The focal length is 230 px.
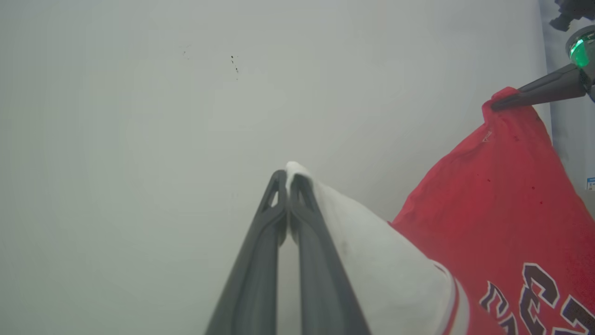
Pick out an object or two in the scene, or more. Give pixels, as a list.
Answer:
- plain pale wall [139, 139]

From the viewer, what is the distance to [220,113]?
443 mm

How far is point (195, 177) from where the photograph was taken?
1.484 feet
